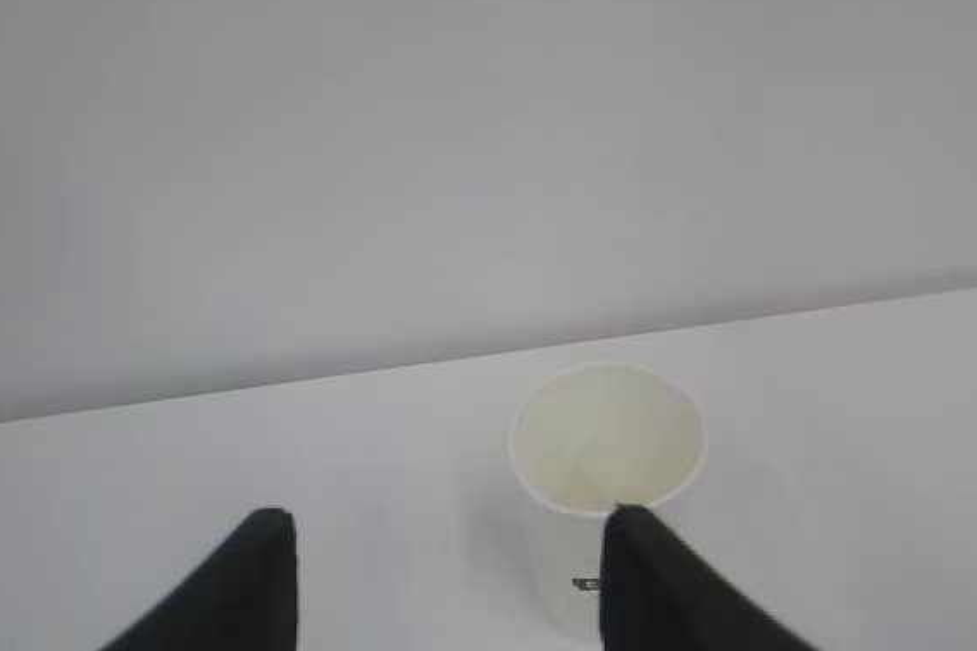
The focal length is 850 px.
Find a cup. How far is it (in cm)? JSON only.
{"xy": [607, 436], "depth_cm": 41.4}
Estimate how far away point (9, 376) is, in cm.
58.0
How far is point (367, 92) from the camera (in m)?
0.466
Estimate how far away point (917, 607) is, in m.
0.418
